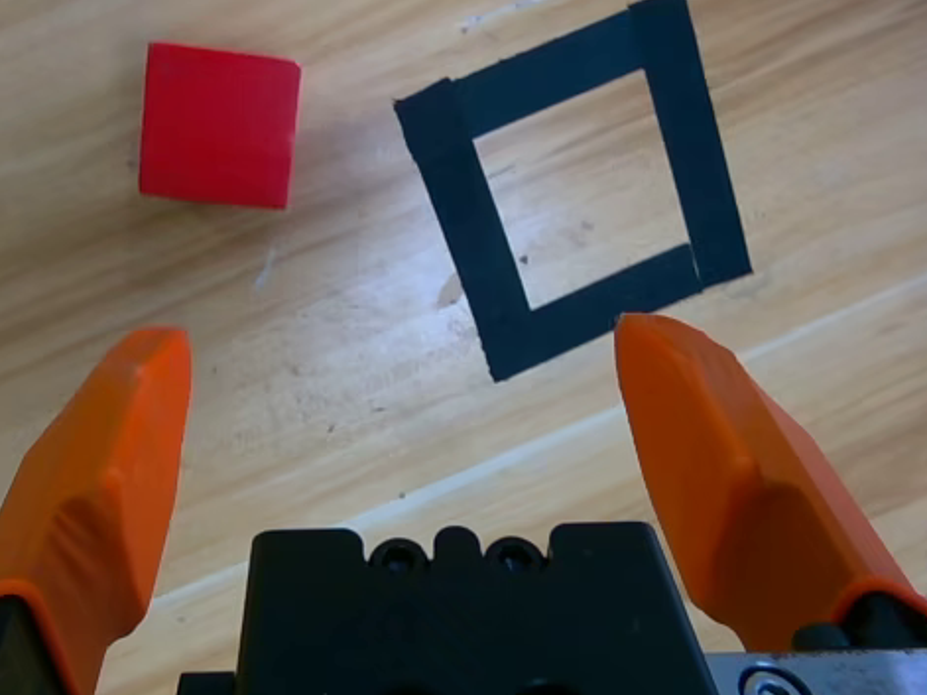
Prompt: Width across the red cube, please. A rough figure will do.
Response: 40mm wide.

